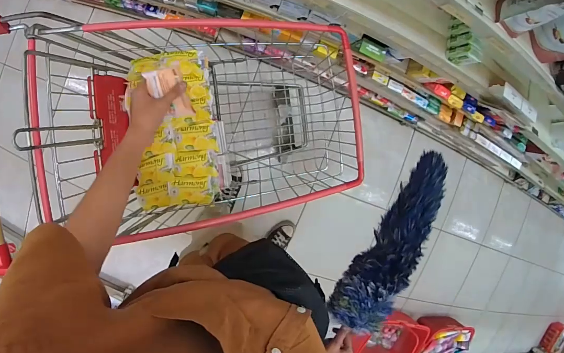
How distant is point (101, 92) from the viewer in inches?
21.35

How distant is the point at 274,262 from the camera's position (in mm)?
437

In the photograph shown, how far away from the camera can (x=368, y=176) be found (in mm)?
1394

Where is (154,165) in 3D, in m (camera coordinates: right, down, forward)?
(-0.270, -0.021, 0.648)

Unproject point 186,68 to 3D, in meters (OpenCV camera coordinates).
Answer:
(-0.190, -0.219, 0.609)

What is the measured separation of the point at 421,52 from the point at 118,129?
0.645 meters

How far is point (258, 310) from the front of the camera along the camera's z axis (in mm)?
369

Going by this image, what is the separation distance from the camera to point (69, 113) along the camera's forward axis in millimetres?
1028

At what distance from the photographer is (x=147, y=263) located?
1.318m

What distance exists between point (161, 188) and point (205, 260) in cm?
23.9

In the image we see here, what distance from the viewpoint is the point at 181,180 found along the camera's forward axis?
65.8cm

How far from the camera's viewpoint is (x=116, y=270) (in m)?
1.201

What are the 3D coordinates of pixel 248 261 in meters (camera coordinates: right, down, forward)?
(-0.042, 0.117, 0.434)

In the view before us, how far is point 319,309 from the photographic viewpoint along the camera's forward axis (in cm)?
45.2
